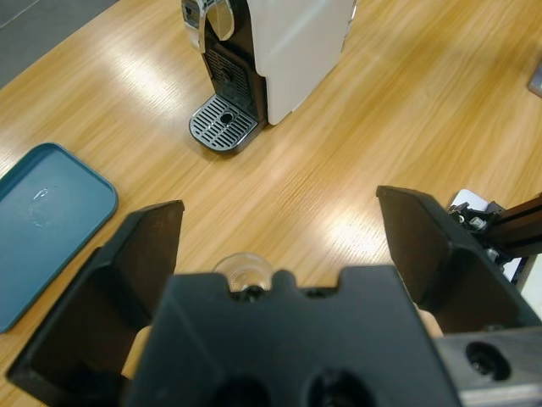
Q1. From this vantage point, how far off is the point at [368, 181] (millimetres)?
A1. roughly 367 mm

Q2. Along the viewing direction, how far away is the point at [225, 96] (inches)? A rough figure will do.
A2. roughly 14 in

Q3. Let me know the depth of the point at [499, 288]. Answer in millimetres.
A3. roughly 63 mm

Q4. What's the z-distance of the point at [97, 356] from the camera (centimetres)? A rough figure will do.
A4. roughly 7 cm

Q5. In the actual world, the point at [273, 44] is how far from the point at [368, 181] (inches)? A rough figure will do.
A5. roughly 8 in

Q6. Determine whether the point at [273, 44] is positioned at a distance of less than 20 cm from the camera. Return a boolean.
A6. false

